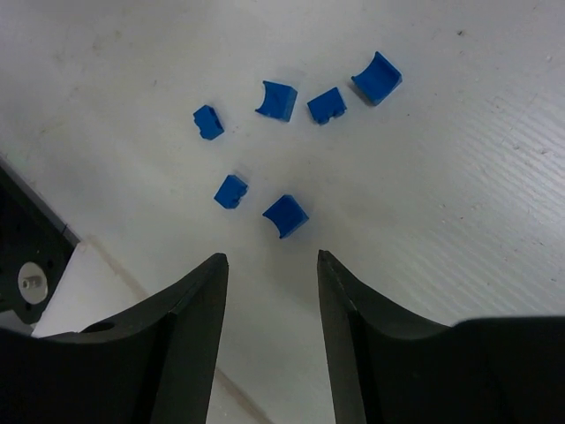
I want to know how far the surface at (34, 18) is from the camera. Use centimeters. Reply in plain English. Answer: Along the camera's viewing axis, the surface at (34, 18) is 24.2 cm out.
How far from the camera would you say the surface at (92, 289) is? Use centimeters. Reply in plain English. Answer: The estimated depth of the surface at (92, 289) from the camera is 23.0 cm.
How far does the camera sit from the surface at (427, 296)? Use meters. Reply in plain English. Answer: The surface at (427, 296) sits 0.156 m from the camera.
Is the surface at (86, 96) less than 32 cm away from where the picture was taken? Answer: yes
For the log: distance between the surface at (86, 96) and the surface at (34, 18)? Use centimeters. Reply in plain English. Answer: Straight-line distance, the surface at (86, 96) to the surface at (34, 18): 7.6 cm.
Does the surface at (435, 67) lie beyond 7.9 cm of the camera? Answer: yes
